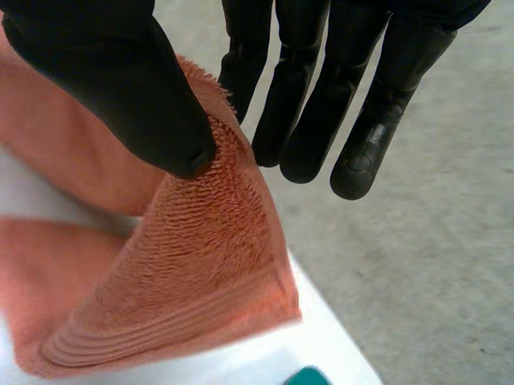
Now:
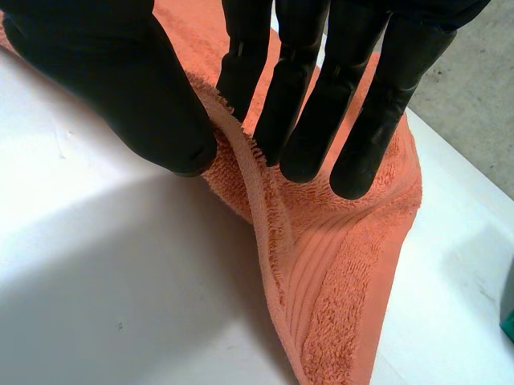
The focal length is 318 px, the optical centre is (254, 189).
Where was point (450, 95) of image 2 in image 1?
[300, 227]
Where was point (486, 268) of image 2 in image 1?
out of view
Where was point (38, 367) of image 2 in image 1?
out of view
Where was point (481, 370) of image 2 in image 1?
out of view
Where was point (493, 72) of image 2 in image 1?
[327, 218]
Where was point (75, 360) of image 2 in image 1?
out of view
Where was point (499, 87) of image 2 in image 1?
[330, 229]
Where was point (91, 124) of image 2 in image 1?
out of view
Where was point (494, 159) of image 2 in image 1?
[326, 282]
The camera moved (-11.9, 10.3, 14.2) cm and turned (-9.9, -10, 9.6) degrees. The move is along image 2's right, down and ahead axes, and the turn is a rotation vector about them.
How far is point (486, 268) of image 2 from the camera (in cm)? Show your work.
Same point in image 1: out of view, so can't triangulate
Depth by eye ≈ 31.5 cm
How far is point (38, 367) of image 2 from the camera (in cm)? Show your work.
Same point in image 1: out of view, so can't triangulate
Depth by eye ≈ 10.2 cm
